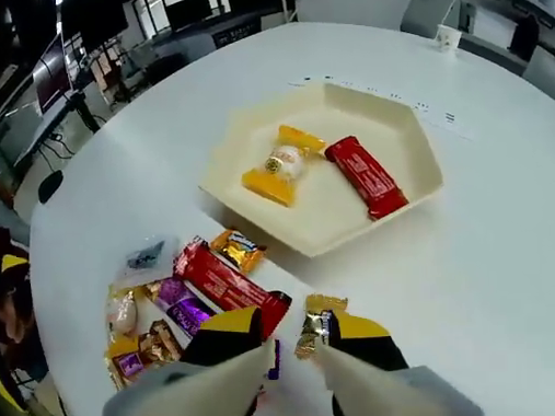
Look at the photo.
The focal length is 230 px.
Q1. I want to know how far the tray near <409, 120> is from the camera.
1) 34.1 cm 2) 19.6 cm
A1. 2

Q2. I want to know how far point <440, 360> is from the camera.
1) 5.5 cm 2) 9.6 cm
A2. 2

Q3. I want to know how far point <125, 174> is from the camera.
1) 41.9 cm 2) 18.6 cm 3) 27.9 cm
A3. 3

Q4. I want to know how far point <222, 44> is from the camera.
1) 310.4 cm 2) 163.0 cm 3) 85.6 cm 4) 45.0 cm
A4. 2

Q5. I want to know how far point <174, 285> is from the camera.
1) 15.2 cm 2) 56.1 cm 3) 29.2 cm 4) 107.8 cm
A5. 1

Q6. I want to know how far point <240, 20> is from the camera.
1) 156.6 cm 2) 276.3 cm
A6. 1

